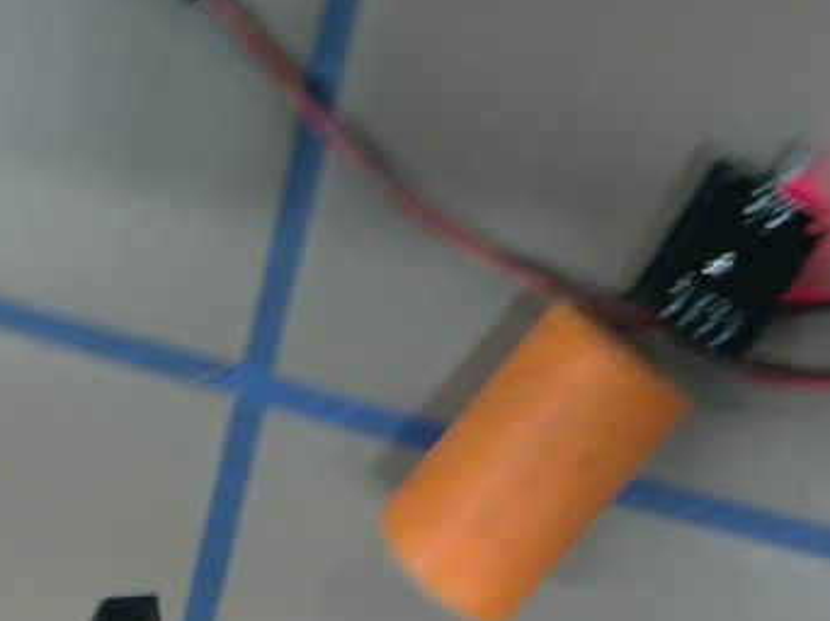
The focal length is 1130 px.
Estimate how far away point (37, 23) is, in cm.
31.9
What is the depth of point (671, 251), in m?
0.294
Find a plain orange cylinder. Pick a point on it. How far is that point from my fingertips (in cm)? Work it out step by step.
Where the fingertips would meet: at (496, 616), depth ~ 16.0 cm
Plain orange cylinder: at (573, 413), depth ~ 27.3 cm
Ahead = object depth - fingertip depth = 27.3 - 16.0 = 11.3 cm
Right of the fingertips ~ 2.7 cm
Down from the fingertips ~ -0.9 cm
Straight-line distance = sqrt(ahead**2 + right**2 + down**2) = sqrt(11.3**2 + 2.7**2 + (-0.9)**2) = 11.7 cm
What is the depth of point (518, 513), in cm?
27.7
